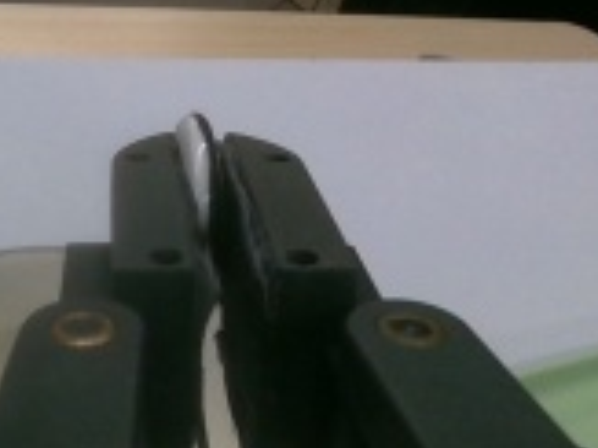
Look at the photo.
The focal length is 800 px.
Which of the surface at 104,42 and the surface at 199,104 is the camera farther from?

the surface at 104,42

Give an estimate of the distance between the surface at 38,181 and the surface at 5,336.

14.3 centimetres

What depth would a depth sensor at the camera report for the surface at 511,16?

160.5 centimetres

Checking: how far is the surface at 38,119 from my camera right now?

34.3 centimetres

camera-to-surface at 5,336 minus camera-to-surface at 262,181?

8.3 centimetres

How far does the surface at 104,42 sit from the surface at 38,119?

13.7 centimetres

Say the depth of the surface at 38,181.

31.1 centimetres

